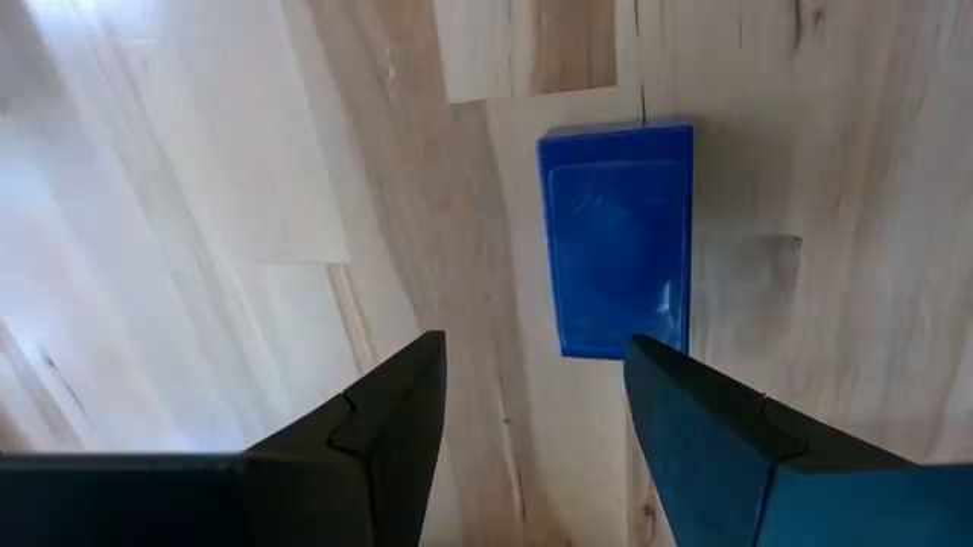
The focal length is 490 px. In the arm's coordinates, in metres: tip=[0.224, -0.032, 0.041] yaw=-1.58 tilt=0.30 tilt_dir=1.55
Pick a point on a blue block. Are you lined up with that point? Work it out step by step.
Blue block: at (616, 240)
Spot straight below the gripper: (554, 319)
Gap right in the picture ≈ 0.015 m
Gap up in the picture ≈ 0.024 m
Picture right, in the arm's axes = (cos(yaw), sin(yaw)) = (cos(-1.58), sin(-1.58)) = (-0.009, -1.000)
Picture up, in the arm's axes = (-sin(yaw), cos(yaw)) = (1.000, -0.009)
Move = gap right * picture right + gap up * picture up = 0.015 * (-0.009, -1.000) + 0.024 * (1.000, -0.009) = (0.024, -0.015) m
Goal = tip + move = (0.224, -0.032) + (0.024, -0.015) = (0.248, -0.047) m
Distance to move = sqrt(0.024^2 + (-0.015)^2) = 0.028 m
Lined up (within 0.02 m)? 0.028 >= 0.02, so no
